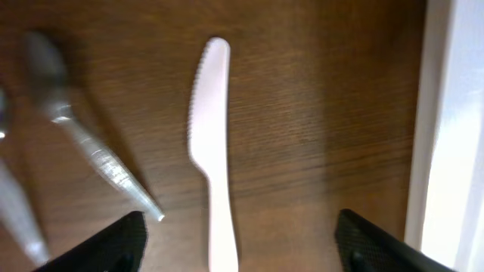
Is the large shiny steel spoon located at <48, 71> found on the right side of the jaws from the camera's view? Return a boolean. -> False
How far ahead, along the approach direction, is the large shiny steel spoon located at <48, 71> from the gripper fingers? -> The approach-axis offset between the TCP and the large shiny steel spoon located at <48, 71> is 6.4 cm.
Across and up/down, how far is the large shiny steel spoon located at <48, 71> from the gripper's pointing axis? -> To line the gripper up with the large shiny steel spoon located at <48, 71> in its own frame, it should move 10.5 cm to the left and 4.6 cm up.
